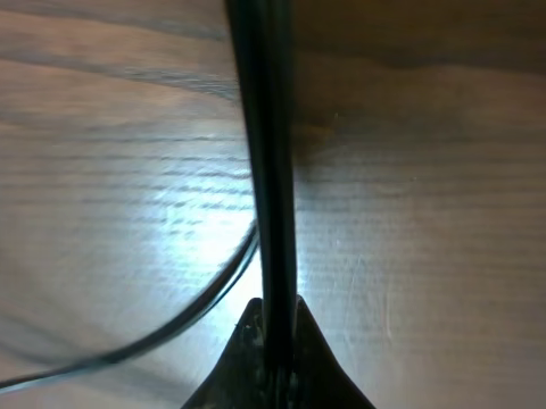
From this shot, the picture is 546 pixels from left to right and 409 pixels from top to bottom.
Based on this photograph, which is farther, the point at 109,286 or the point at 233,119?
the point at 109,286

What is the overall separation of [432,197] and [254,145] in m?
0.060

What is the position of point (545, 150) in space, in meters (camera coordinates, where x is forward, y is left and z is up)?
(0.112, -0.082, 0.016)

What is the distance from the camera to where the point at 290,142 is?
115mm

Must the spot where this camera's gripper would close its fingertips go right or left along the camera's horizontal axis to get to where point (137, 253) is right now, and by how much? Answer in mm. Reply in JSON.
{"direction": "left", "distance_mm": 49}

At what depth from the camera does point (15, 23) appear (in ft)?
0.346

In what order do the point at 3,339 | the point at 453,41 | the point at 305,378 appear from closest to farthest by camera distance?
the point at 305,378
the point at 453,41
the point at 3,339

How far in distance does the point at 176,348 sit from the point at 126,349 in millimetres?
23

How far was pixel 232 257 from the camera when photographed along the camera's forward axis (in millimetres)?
135

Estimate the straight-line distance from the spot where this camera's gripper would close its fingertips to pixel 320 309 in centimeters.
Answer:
5.1

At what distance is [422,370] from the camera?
0.152 metres

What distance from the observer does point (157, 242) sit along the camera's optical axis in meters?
0.134

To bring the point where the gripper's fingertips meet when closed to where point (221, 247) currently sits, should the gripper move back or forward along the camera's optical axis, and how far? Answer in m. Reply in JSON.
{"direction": "forward", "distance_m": 0.038}

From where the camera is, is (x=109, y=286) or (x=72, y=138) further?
(x=109, y=286)

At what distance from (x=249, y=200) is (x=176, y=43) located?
5.3 cm

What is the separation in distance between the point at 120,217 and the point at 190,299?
42 millimetres

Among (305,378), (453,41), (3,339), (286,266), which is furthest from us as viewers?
(3,339)

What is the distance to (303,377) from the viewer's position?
6.1 cm

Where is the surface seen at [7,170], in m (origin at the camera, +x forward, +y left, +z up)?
(0.126, 0.092, 0.012)

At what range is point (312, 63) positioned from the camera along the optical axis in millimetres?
105

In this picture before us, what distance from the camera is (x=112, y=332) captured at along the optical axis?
154 mm

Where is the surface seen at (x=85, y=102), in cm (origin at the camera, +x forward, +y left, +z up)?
(11.4, 5.9, 3.2)

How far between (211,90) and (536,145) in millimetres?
99

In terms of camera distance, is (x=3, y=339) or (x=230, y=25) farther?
(x=3, y=339)

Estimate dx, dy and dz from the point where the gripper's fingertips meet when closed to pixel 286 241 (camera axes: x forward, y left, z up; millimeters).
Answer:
(36, -6, 21)

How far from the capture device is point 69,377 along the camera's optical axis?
0.168 metres

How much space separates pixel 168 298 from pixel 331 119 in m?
0.092
